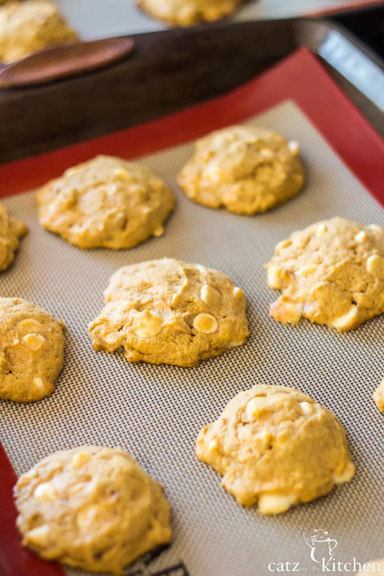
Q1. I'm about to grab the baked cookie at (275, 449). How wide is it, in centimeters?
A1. 5.9 centimeters

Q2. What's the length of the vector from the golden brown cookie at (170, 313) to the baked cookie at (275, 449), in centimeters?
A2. 7.9 centimeters

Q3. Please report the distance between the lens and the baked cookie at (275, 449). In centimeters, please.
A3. 33.9 centimeters

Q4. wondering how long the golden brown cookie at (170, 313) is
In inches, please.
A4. 2.6 inches

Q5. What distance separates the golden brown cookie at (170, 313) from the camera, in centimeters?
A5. 38.5 centimeters

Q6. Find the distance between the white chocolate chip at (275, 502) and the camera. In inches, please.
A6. 13.2 inches

